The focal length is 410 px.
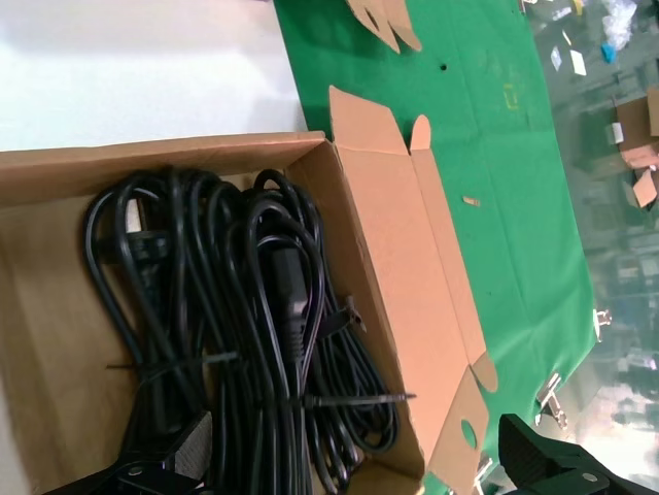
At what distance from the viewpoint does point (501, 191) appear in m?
0.551

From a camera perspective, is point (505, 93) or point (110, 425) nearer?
point (110, 425)

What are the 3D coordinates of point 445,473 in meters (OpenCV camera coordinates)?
(0.086, 0.169, 0.303)

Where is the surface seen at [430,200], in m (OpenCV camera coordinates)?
(0.106, -0.053, 0.433)

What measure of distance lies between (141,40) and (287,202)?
0.453 ft

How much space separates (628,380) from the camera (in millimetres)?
3395

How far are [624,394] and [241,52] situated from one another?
4.132 meters

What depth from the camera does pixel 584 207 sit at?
3.055 metres

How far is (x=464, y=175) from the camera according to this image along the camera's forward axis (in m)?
0.495

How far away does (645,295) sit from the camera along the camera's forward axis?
12.476 feet

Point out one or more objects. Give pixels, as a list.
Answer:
- brown cardboard box [381, 259]
- black power cords [248, 310]

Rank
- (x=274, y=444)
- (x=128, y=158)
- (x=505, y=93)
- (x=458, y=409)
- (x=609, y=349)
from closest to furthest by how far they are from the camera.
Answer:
(x=128, y=158), (x=274, y=444), (x=458, y=409), (x=505, y=93), (x=609, y=349)

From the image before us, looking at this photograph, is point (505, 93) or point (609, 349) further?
point (609, 349)

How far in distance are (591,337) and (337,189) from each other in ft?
2.064

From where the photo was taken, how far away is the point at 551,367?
1.873ft

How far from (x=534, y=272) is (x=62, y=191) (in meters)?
0.577

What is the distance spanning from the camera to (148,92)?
249 millimetres

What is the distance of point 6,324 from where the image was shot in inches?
7.26
